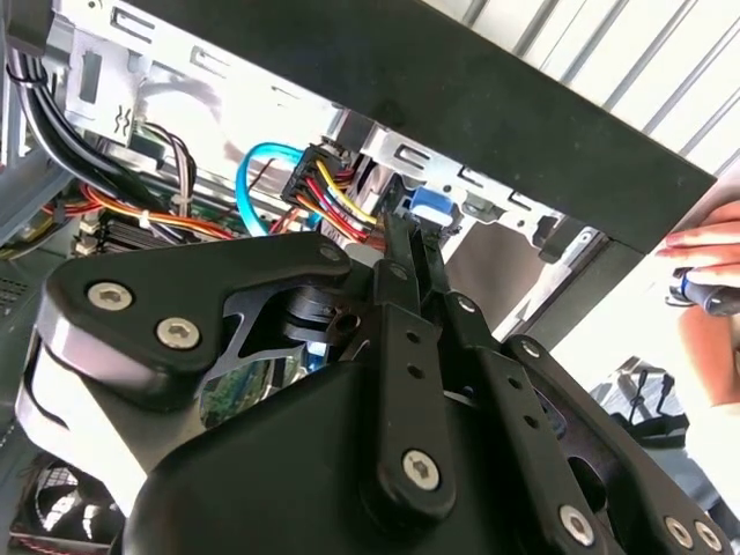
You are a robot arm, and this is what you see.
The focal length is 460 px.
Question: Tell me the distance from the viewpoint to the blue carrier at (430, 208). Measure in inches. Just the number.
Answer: 6.9

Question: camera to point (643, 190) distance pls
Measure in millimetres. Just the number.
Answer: 164

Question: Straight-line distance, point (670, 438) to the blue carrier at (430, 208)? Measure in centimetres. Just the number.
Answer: 131.2

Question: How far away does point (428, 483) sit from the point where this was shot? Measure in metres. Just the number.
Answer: 0.062

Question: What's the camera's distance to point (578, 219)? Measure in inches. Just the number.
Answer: 6.7

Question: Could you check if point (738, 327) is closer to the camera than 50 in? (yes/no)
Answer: Yes.

